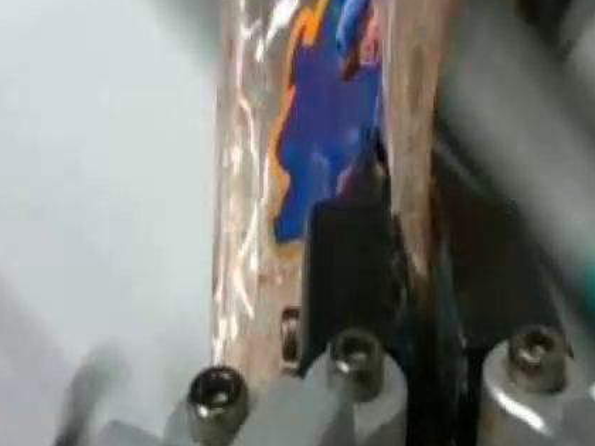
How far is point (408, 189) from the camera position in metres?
0.115

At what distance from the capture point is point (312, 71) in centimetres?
13.7

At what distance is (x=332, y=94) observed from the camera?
0.134m

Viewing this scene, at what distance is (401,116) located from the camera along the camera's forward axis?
0.119 metres

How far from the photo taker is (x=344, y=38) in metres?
0.134

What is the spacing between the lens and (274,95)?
0.462 feet

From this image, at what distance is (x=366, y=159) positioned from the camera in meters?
0.127
